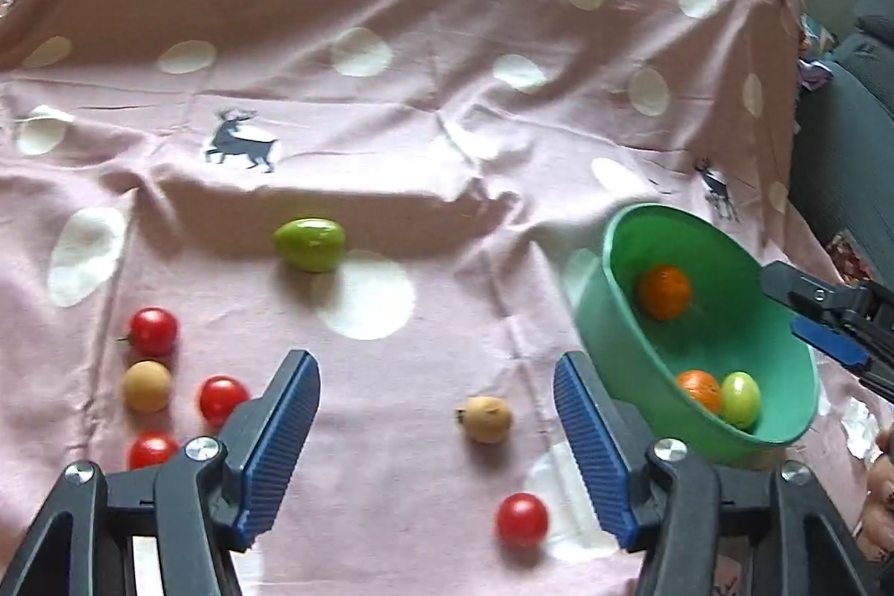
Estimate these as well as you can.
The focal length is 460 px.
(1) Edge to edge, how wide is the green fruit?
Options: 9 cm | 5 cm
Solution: 5 cm
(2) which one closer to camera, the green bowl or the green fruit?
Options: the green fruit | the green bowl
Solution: the green bowl
